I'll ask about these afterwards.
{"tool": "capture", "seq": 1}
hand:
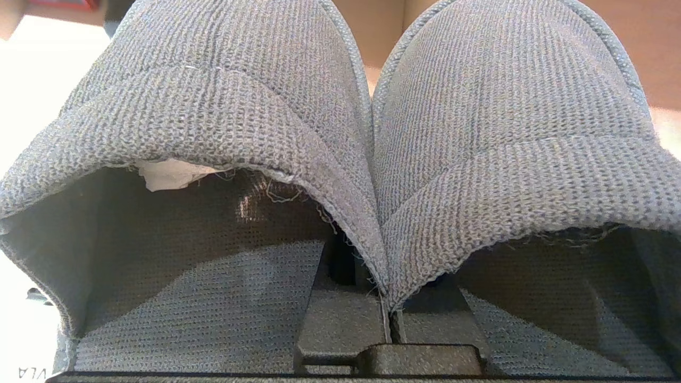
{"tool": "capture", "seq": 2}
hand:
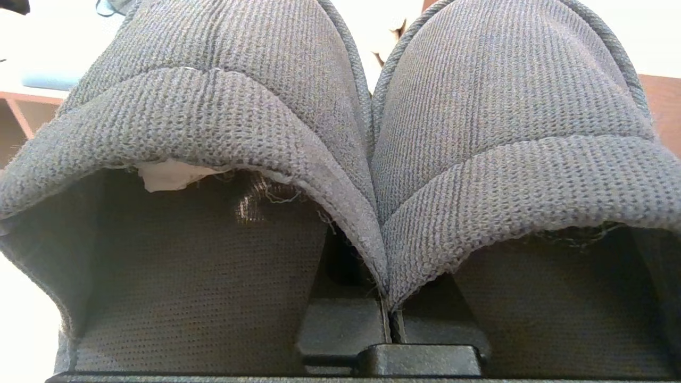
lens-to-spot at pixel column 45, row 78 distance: 0.69 meters
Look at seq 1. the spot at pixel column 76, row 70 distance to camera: 0.72 meters
